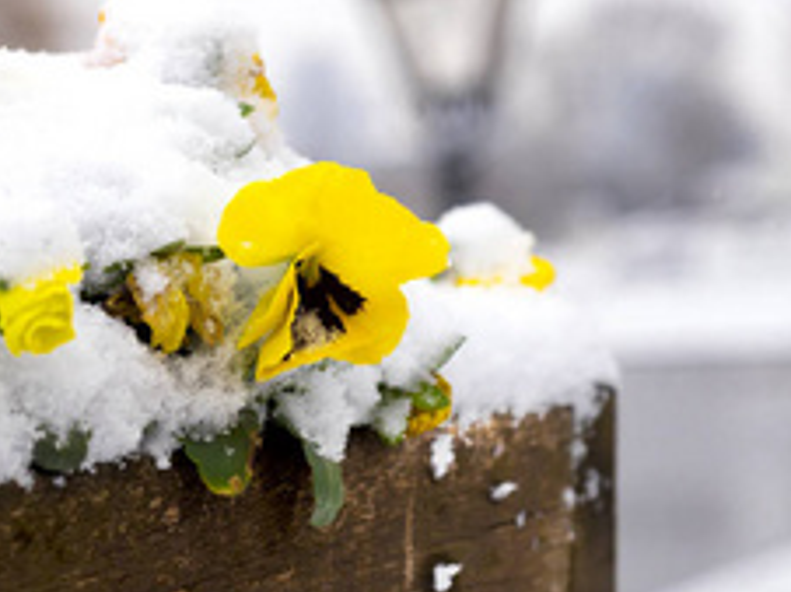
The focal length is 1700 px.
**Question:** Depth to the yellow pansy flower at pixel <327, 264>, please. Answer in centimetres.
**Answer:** 42.6 centimetres or so.

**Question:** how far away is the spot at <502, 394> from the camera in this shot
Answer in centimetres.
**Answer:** Its depth is about 53.2 centimetres.

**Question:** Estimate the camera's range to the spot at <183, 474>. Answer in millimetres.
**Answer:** 428 millimetres, roughly.

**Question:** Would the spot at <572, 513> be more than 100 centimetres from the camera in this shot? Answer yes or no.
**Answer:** No.

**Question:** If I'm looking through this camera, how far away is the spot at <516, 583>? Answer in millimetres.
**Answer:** It's 545 millimetres away.

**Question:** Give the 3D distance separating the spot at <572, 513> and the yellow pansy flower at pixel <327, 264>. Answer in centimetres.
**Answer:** Looks like 18.8 centimetres.

